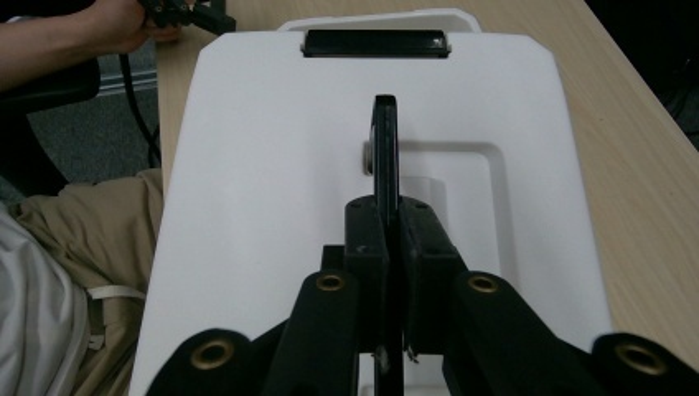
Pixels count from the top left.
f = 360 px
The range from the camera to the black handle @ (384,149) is 109 mm.
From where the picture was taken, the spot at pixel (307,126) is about 171 mm away.
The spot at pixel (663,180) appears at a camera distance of 394 mm.
